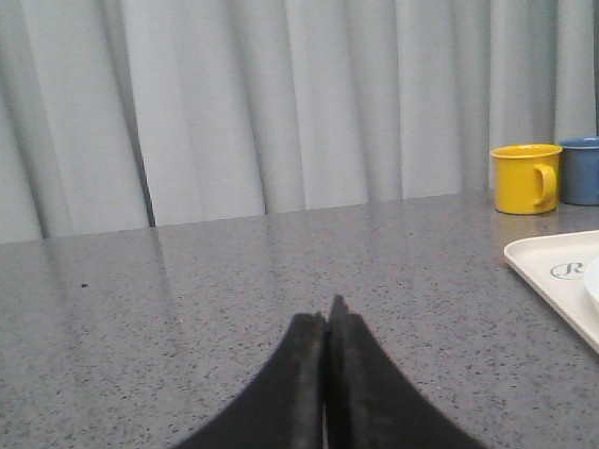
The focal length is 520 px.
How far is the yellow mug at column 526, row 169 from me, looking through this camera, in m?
0.572 meters from the camera.
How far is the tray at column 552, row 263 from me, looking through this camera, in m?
0.441 meters from the camera.
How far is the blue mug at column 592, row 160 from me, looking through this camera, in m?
0.583 meters from the camera.
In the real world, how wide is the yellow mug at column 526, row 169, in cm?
Something like 7.0 centimeters.
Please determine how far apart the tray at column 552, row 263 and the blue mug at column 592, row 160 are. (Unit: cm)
Straight line: 20.5 centimeters.
